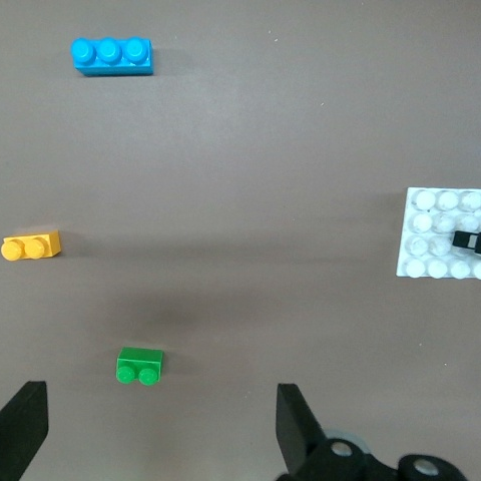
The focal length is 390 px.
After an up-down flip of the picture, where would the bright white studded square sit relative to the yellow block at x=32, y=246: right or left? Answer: right
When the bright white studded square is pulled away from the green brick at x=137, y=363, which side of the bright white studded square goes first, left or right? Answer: right
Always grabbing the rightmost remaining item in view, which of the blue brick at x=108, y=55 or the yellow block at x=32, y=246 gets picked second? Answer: the yellow block
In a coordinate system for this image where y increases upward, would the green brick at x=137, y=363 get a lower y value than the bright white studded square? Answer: yes
